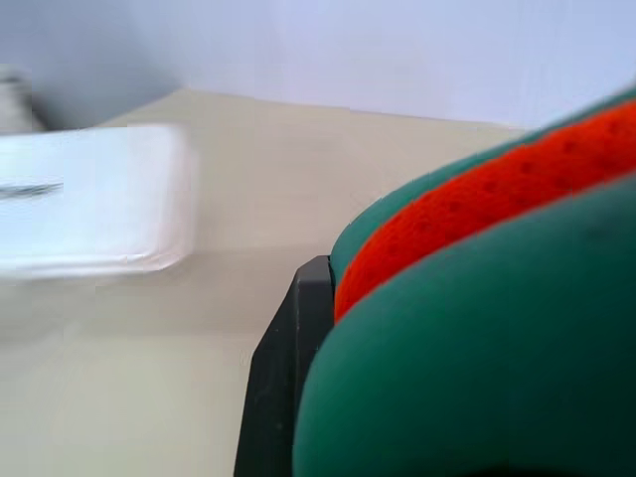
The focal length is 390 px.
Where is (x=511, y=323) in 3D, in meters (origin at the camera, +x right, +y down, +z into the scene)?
(0.033, 0.014, 0.064)

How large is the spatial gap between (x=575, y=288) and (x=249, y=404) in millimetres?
61

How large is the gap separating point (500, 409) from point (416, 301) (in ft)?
0.07

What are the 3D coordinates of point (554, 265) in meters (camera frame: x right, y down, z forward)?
(0.042, 0.005, 0.068)

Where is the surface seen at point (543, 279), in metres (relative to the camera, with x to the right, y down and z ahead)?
(0.040, 0.007, 0.067)

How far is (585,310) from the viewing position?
2.47 inches

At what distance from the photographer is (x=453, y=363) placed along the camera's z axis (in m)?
0.06

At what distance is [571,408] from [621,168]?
0.161 feet

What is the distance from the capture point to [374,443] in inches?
2.43

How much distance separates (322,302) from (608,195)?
2.30 inches

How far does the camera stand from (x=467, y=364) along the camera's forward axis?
0.06 metres

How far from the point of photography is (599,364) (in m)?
0.06

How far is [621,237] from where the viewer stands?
2.60 inches

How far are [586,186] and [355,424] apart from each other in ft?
0.21

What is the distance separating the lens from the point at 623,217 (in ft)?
0.22

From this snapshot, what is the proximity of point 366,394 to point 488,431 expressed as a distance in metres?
0.02

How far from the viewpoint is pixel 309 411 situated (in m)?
0.07

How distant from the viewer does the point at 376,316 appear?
72 mm
